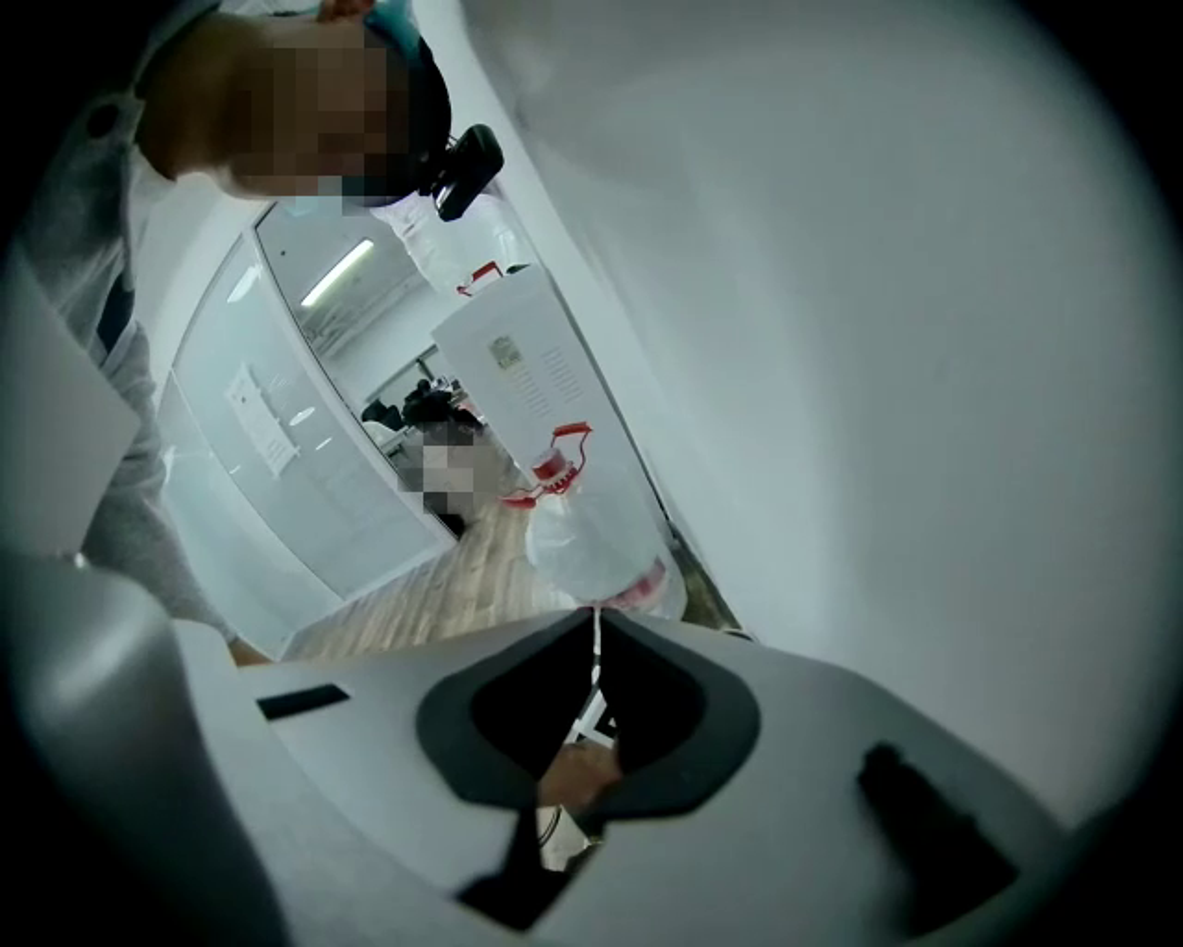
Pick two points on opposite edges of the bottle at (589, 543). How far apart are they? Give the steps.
Actual size ≈ 23.7 cm
Edge pixels: (543, 578), (643, 504)
Size in the image = √((643 − 543)² + (578 − 504)²) = 124 px
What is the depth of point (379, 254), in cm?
235.7
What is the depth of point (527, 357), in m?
0.566
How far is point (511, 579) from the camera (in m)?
1.078
